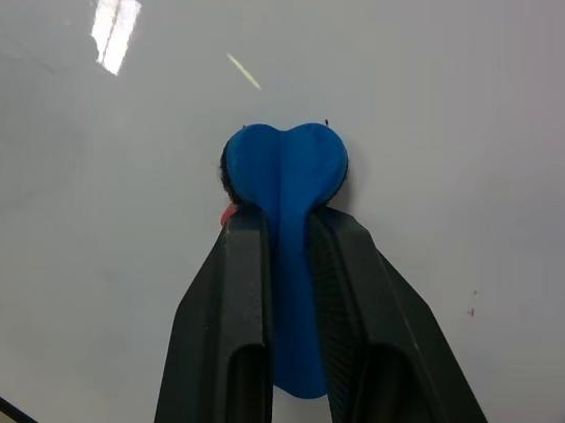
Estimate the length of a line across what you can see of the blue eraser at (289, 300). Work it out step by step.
Real size ≈ 6.4 cm
Edges: (284, 131), (293, 393)
Size in the image = √((293 − 284)² + (393 − 131)²) = 262 px
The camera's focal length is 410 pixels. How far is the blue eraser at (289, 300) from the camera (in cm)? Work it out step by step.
Distance from the camera = focal length × real size ÷ size in the image = 410 × 6.4 ÷ 262 = 10.0 cm
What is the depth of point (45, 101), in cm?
12.5
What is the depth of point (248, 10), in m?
0.11
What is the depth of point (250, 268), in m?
0.07
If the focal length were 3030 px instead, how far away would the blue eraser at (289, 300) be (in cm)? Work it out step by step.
Distance from the camera = focal length × real size ÷ size in the image = 3030 × 6.4 ÷ 262 = 74.0 cm
